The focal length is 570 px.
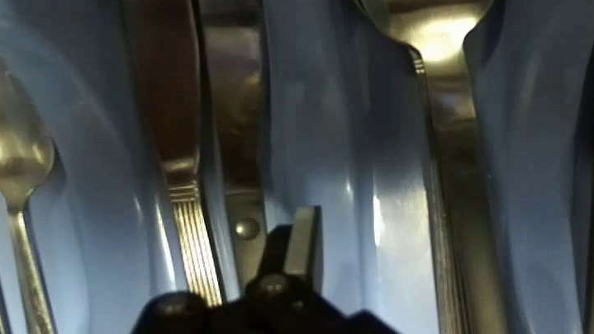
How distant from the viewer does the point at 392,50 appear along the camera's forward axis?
0.530ft

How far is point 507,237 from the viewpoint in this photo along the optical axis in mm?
173

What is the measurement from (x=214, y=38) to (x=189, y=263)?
0.071 meters

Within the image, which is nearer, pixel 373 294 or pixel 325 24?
pixel 325 24

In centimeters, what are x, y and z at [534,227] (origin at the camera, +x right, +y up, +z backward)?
(7.4, -1.9, -17.0)

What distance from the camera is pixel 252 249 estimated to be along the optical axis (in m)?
0.180

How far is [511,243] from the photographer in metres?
0.173

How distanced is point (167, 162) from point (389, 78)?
72 mm

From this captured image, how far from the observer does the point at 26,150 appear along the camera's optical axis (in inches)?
6.93

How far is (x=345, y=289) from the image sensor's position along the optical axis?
17.9cm

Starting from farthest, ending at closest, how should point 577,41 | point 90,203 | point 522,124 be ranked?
point 90,203, point 522,124, point 577,41

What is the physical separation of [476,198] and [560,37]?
5.3cm

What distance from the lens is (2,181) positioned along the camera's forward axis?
182 millimetres

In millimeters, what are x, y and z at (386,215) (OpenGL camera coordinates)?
(28, -15, -176)

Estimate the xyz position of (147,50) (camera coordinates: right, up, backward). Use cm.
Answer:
(-4.2, 3.3, -16.7)

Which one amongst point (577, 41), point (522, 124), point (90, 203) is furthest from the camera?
point (90, 203)

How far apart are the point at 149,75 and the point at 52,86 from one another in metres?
0.025

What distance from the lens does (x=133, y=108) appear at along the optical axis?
172 mm

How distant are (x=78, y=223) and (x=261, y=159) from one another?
64mm

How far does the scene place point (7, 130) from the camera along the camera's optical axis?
0.569 feet

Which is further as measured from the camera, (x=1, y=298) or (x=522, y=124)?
(x=1, y=298)

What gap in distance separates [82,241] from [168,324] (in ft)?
0.306
